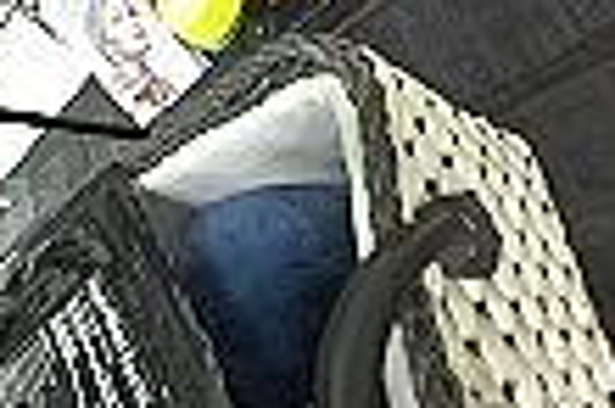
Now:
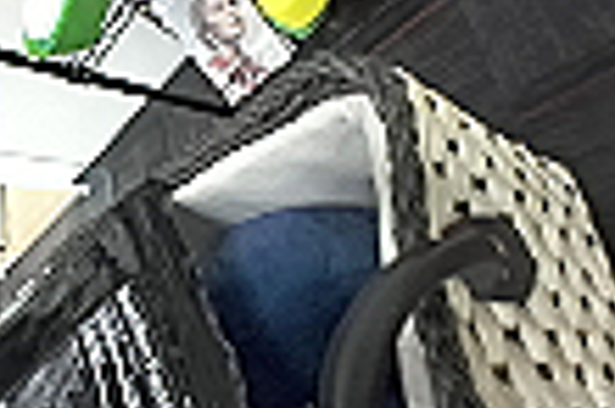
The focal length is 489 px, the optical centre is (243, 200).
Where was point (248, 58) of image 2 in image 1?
[156, 77]
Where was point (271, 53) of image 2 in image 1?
[181, 70]
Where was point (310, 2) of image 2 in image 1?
[218, 16]
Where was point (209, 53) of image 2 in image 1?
[112, 70]
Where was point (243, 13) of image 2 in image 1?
[146, 25]
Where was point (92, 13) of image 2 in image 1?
out of view
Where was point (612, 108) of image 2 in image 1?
[552, 136]
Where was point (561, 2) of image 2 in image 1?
[496, 14]
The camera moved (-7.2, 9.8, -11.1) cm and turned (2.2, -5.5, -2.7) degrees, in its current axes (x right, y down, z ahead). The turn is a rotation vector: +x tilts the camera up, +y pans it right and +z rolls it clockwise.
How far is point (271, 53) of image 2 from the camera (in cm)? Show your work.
Match in image 1: (181, 70)
Lens distortion: small
Corrected for the turn = (181, 70) rotated by (-2.2, 5.5, 2.7) degrees = (234, 89)
Shift in x = 234 − 271 = -37 px
Pixels from centre = 234 − 243 = -9 px
Depth = (focal length × move right − pixels from centre × move ahead) / shift = (489 × (-7.2) − (-9) × (-11.1)) / (-37) = (-3520.8 − 99.9) / (-37) = -3620.7 / (-37) = 97.9 cm
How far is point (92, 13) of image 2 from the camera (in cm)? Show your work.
Match in image 1: out of view, so can't triangulate
Estimated depth ≈ 77.2 cm
